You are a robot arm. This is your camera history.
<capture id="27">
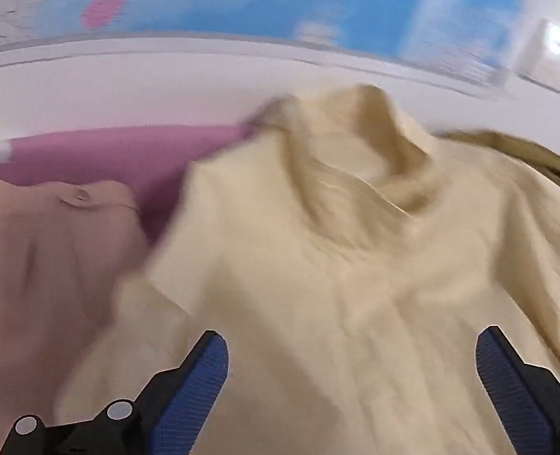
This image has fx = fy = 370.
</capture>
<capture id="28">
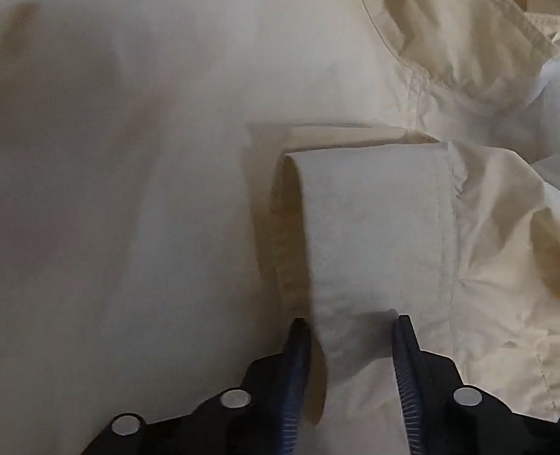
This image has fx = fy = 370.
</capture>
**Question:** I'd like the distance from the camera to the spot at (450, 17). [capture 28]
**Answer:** I'd say 5.5 in.

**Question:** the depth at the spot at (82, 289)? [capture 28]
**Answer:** Approximately 4.8 in.

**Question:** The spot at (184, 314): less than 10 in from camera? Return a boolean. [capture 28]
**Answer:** true

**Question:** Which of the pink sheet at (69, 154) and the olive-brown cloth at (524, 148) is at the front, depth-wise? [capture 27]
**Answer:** The pink sheet is closer.

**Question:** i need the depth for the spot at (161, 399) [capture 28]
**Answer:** The spot at (161, 399) sits about 4.7 in away.

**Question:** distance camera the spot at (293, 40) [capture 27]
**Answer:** Close to 10.5 in.

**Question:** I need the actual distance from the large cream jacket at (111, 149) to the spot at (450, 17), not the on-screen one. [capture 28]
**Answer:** Somewhere around 6.3 in.

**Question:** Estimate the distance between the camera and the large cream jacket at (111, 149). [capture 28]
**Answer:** 5.3 in, roughly.

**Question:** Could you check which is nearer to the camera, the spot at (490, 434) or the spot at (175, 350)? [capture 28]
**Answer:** the spot at (490, 434)

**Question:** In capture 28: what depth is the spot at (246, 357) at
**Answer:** Roughly 5.2 in from the viewpoint.

